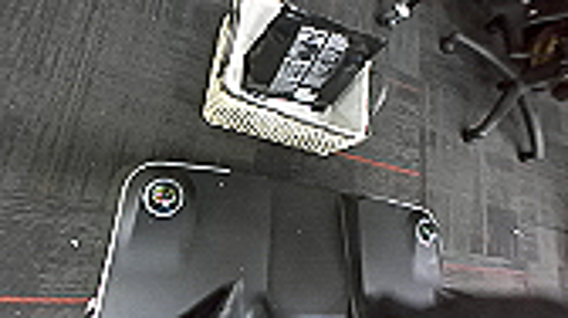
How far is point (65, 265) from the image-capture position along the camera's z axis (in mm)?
596

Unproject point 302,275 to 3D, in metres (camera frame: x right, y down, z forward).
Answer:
(0.040, 0.193, 0.540)

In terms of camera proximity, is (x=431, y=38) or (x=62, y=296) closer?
(x=62, y=296)

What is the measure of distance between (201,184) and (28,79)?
0.465 m

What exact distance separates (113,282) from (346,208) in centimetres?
43.0

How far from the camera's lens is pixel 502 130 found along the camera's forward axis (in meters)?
1.364

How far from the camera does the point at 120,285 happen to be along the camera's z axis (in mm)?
389

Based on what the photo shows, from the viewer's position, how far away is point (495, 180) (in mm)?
1277

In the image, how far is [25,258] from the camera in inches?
22.41

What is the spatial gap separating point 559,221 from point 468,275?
0.756 meters

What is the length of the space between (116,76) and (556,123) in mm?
2054

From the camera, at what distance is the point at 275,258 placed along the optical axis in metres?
0.528

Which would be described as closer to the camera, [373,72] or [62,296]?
[62,296]

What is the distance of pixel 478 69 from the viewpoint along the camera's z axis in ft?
4.460

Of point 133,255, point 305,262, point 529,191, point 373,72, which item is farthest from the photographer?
point 529,191

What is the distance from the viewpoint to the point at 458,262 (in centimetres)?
109.7

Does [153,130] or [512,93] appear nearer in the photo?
[153,130]

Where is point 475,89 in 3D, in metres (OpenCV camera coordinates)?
(0.856, -0.341, 1.324)

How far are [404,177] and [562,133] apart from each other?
124.8 centimetres

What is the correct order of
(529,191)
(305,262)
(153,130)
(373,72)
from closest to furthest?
(305,262) → (153,130) → (373,72) → (529,191)

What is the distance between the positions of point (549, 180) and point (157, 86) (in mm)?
1799

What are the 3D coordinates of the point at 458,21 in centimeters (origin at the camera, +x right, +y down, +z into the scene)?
(79.4, -64.9, 134.5)

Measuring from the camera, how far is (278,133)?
0.785 m
